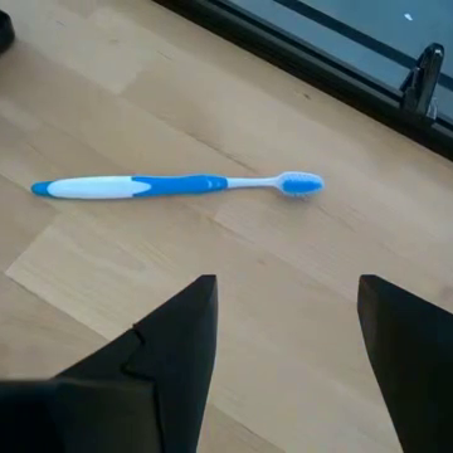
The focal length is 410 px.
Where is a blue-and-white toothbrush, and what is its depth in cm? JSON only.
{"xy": [295, 183], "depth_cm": 26.5}
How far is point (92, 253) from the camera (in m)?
0.238
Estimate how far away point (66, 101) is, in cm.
28.1
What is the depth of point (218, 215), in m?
0.262
